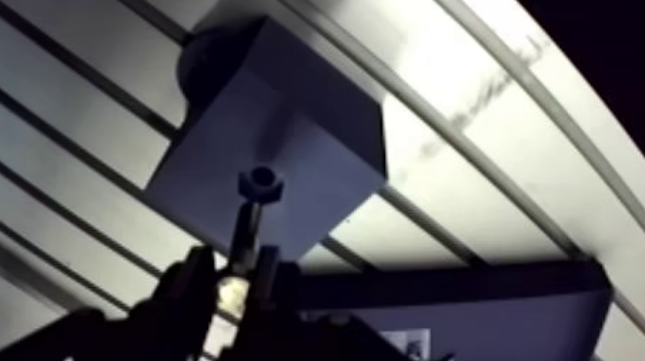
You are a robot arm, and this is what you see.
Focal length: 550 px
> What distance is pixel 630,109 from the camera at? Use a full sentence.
The camera is separated from pixel 630,109 by 45.6 inches.
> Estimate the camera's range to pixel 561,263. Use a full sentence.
The distance between the lens and pixel 561,263 is 12.8 inches.
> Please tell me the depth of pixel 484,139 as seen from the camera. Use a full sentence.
In this image, the depth of pixel 484,139 is roughly 11.2 inches.
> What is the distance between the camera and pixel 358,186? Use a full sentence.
Relative to the camera, pixel 358,186 sits at a depth of 8.8 inches.
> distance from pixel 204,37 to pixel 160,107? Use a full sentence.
In the real scene, pixel 204,37 and pixel 160,107 are separated by 2.0 inches, point to point.
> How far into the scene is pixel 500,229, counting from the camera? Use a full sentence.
Measured from the camera, pixel 500,229 is 12.5 inches away.
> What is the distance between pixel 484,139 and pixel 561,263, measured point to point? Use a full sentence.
The distance of pixel 484,139 from pixel 561,263 is about 4.3 inches.
